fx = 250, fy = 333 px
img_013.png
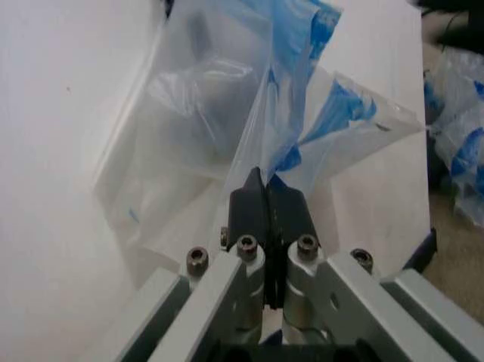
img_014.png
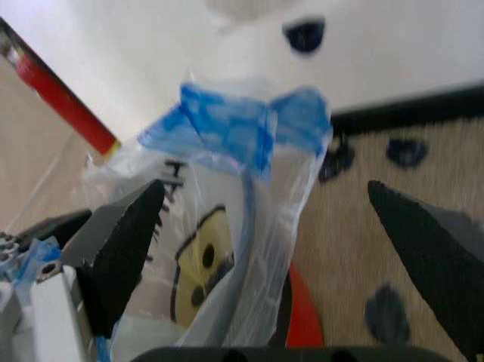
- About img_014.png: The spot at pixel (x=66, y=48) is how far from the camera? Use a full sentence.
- The spot at pixel (x=66, y=48) is at a depth of 65.0 cm.
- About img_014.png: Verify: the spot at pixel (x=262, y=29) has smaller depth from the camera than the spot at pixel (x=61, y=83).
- Yes
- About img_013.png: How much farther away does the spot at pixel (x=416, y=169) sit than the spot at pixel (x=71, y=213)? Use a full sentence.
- The spot at pixel (x=416, y=169) sits deeper in the scene than the spot at pixel (x=71, y=213), by 33.0 cm.
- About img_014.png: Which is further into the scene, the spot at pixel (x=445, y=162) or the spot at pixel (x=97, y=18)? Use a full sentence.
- As for the spot at pixel (x=445, y=162) and the spot at pixel (x=97, y=18), the farther away is the spot at pixel (x=97, y=18).
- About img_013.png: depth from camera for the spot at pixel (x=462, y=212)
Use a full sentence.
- The camera sees the spot at pixel (x=462, y=212) at a depth of 70.7 cm.
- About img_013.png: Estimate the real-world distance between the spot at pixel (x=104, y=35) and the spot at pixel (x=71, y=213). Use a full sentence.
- The distance of the spot at pixel (x=104, y=35) from the spot at pixel (x=71, y=213) is about 13.9 cm.
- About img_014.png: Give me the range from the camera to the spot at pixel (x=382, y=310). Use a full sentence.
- Along the camera's viewing axis, the spot at pixel (x=382, y=310) is 32.7 cm out.
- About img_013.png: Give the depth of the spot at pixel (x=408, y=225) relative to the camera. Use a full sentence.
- In camera coordinates, the spot at pixel (x=408, y=225) has a depth of 58.9 cm.
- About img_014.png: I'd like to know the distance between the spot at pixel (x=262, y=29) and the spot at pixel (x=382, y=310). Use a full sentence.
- The estimated distance from the spot at pixel (x=382, y=310) to the spot at pixel (x=262, y=29) is 36.4 cm.
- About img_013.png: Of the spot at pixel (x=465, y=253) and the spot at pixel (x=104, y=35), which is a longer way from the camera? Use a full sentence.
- Comparing the spot at pixel (x=104, y=35) and the spot at pixel (x=465, y=253), the more distant object is the spot at pixel (x=465, y=253).
